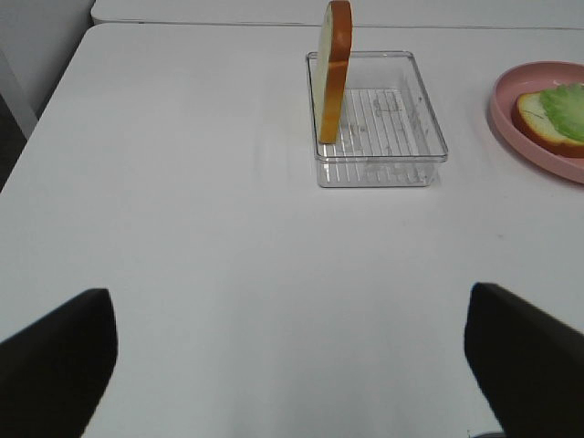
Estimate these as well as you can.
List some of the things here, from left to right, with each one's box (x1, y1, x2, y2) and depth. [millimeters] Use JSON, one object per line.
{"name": "bread slice", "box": [312, 0, 352, 143], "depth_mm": 461}
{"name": "pink plate", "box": [490, 61, 584, 183], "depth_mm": 590}
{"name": "bread slice", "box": [512, 92, 584, 158], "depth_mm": 527}
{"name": "green lettuce leaf", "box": [540, 83, 584, 141], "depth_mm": 522}

